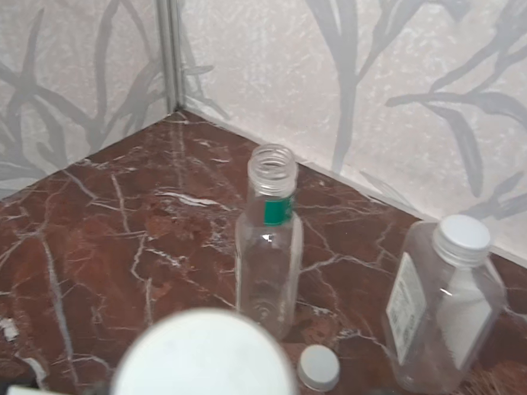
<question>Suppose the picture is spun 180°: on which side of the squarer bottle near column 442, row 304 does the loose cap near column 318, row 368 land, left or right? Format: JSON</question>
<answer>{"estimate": "right"}</answer>
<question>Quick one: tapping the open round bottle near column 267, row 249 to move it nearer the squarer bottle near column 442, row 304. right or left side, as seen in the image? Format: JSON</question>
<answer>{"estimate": "left"}</answer>
